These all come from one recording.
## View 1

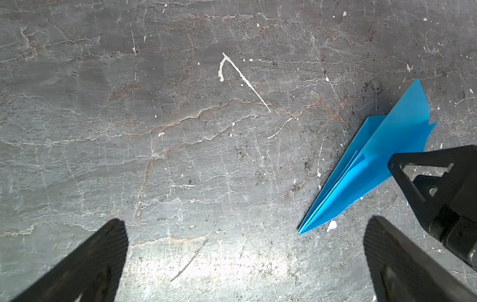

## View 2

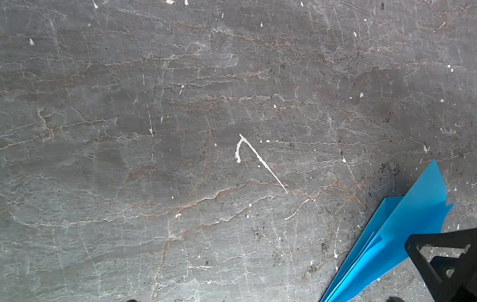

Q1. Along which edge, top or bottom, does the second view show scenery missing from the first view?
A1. Top

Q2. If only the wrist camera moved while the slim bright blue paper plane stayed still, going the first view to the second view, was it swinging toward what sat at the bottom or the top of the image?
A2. The top

